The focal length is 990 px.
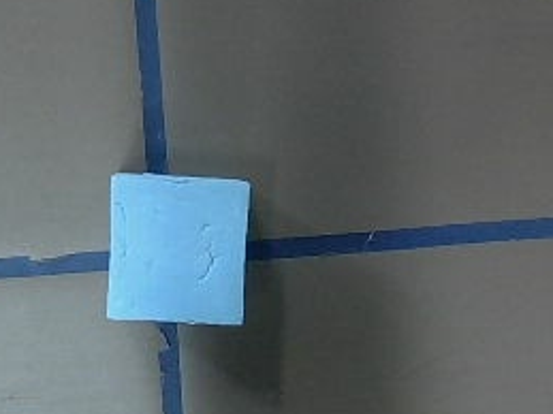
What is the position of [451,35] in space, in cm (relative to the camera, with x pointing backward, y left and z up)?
(-48.2, -8.1, 7.9)

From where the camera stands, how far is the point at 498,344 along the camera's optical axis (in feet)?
1.629

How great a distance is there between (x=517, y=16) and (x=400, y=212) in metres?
0.105

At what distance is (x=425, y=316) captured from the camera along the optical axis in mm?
491

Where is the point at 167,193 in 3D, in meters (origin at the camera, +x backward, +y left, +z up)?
(-0.416, 0.046, 0.006)

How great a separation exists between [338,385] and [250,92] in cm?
14.9

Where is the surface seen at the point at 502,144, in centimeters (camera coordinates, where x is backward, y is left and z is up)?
(-48.9, -10.7, 2.9)

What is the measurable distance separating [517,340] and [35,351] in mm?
237

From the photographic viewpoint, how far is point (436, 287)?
491 mm

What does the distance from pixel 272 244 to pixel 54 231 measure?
0.105 meters

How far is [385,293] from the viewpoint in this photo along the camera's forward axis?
0.488 m

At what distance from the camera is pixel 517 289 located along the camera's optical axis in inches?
19.51

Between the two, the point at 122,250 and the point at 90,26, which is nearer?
the point at 122,250

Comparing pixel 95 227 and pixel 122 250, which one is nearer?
pixel 122 250

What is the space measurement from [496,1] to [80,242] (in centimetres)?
22.5

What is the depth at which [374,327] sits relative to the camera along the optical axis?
48.9 cm

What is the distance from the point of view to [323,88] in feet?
1.566

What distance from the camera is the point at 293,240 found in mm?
481

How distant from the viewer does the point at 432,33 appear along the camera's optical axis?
18.95 inches

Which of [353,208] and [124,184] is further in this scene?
[353,208]

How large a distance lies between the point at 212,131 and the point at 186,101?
0.72 inches
